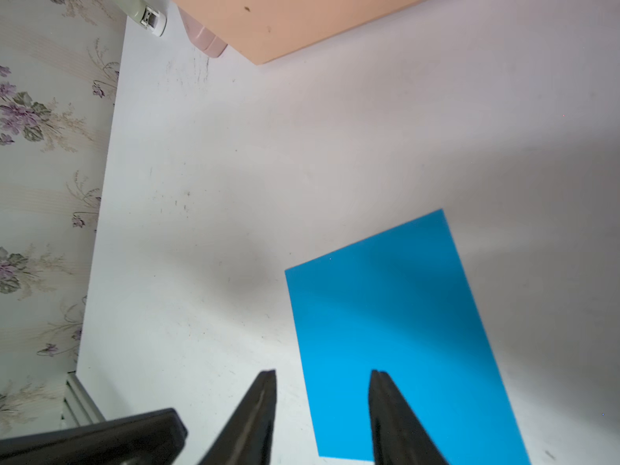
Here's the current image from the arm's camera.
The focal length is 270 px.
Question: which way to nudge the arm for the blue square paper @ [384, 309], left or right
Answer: right

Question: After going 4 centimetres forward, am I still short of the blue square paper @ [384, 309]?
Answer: yep

